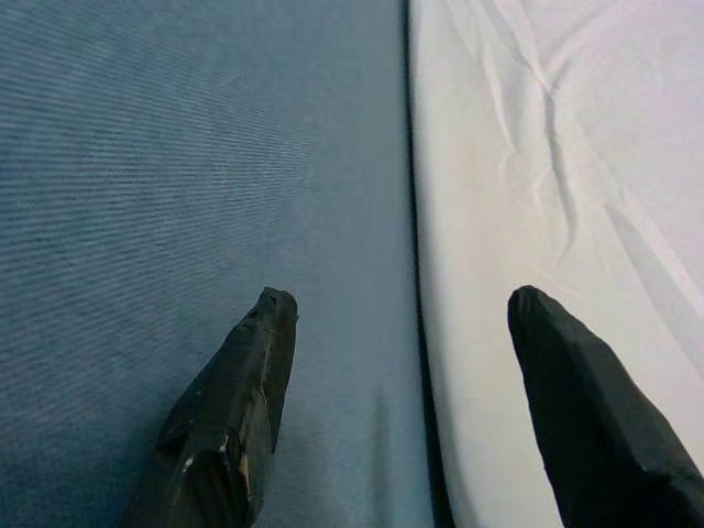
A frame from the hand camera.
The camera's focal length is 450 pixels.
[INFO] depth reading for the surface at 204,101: 123 mm
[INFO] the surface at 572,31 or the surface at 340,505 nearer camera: the surface at 340,505
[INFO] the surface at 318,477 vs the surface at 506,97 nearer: the surface at 318,477
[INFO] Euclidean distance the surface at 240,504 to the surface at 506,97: 464 mm
